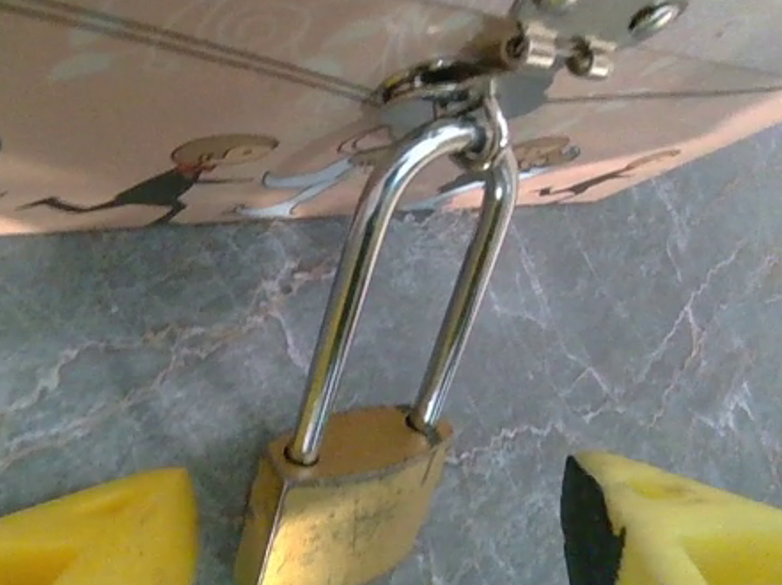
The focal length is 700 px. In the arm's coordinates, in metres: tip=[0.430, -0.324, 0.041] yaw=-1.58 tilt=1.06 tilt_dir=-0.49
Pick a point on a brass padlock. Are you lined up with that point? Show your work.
Brass padlock: pixel (343, 504)
Going straight down, the gripper lands at: (380, 492)
Gap right in the picture ≈ -0.004 m
Gap up in the picture ≈ -0.002 m
Picture right, in the arm's axes = (cos(yaw), sin(yaw)) = (cos(-1.58), sin(-1.58)) = (-0.009, -1.000)
Picture up, in the arm's axes = (-sin(yaw), cos(yaw)) = (1.000, -0.009)
Move = gap right * picture right + gap up * picture up = -0.004 * (-0.009, -1.000) + (-0.002) * (1.000, -0.009) = (-0.002, 0.004) m
Target = tip + move = (0.430, -0.324) + (-0.002, 0.004) = (0.428, -0.320) m
Length of the move = sqrt((-0.002)^2 + 0.004^2) = 0.004 m
Lined up (within 0.02 m)? 0.004 < 0.02, so yes
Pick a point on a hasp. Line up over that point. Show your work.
Hasp: pixel (598, 0)
Going straight down, the gripper lands at: (380, 492)
Gap right in the picture ≈ -0.013 m (measured parallel to the ground, though from here the point appears right of the landing spot)
Gap up in the picture ≈ 0.041 m
Picture right, in the arm's axes = (cos(yaw), sin(yaw)) = (cos(-1.58), sin(-1.58)) = (-0.009, -1.000)
Picture up, in the arm's axes = (-sin(yaw), cos(yaw)) = (1.000, -0.009)
Move = gap right * picture right + gap up * picture up = -0.013 * (-0.009, -1.000) + 0.041 * (1.000, -0.009) = (0.041, 0.013) m
Target = tip + move = (0.430, -0.324) + (0.041, 0.013) = (0.471, -0.311) m
Length of the move = sqrt(0.041^2 + 0.013^2) = 0.043 m
Lined up to begin with (within 0.02 m)? 0.043 >= 0.02, so no
